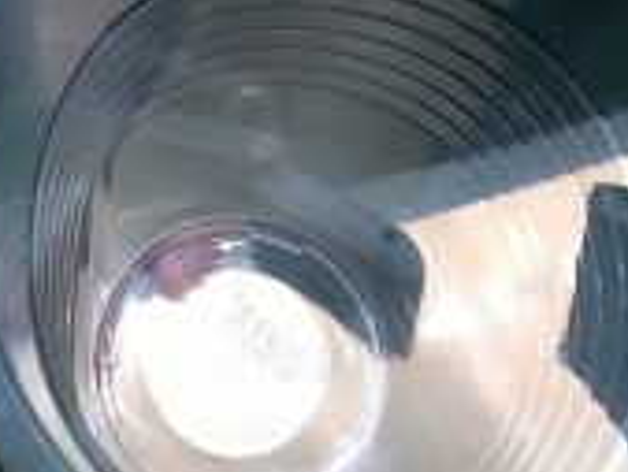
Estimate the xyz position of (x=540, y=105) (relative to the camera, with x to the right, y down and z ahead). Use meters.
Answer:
(0.044, -0.025, 0.160)

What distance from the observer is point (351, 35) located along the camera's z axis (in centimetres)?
16.0

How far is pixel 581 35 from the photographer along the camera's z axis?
14.4 cm

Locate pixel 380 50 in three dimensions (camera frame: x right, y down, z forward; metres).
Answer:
(0.013, -0.037, 0.162)

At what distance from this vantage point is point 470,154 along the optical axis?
6.68 inches

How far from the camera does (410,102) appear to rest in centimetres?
16.8

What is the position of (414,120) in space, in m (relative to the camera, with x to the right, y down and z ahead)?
(0.021, -0.024, 0.170)

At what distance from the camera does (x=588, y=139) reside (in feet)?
0.503

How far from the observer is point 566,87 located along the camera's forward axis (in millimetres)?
153

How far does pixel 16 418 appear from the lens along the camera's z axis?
72 millimetres

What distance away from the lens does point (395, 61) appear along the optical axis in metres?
0.163

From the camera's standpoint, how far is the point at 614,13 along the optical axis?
135 mm
